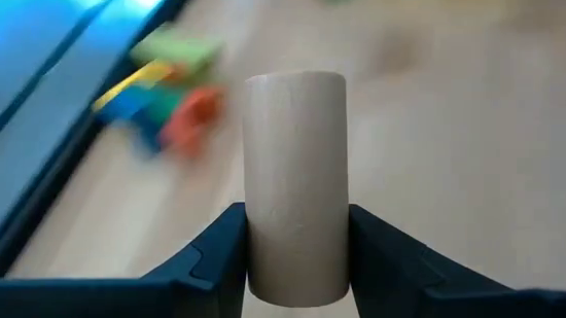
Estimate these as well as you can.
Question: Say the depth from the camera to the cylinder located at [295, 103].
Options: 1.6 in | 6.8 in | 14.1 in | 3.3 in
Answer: 3.3 in

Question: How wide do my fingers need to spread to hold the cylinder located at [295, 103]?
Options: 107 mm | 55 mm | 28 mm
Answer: 28 mm

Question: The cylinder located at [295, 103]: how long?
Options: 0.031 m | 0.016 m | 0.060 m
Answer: 0.060 m

